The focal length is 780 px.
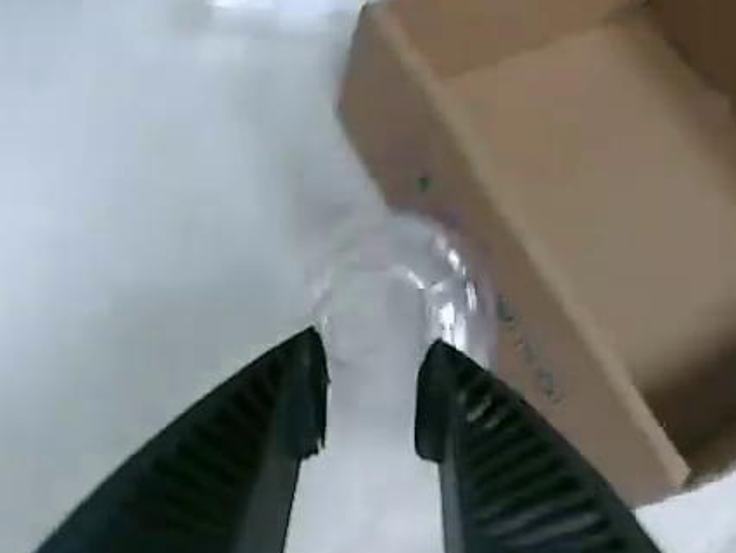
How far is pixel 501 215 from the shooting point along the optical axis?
7.73 inches

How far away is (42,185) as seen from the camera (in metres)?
0.247

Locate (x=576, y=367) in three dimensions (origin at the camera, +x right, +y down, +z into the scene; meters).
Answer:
(0.051, 0.022, 0.190)

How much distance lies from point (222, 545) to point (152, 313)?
15.5cm

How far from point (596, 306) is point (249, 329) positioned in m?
0.113

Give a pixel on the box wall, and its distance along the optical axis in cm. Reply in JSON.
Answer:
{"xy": [526, 280], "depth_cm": 19.7}

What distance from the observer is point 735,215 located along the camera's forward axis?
0.283 m

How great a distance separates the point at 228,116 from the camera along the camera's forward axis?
0.271 m

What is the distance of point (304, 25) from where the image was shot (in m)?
0.295

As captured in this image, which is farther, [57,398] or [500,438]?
[57,398]

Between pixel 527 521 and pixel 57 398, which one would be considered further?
pixel 57 398

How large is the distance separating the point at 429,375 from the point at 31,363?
141 millimetres

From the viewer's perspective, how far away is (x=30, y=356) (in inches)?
8.81

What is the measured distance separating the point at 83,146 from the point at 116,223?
1.21 inches

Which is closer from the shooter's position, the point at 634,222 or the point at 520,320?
the point at 520,320

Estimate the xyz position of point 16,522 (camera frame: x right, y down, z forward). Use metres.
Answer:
(-0.089, 0.063, 0.204)

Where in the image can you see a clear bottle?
(396,287)

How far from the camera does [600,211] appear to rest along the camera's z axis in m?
0.274

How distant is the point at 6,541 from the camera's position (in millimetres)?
202
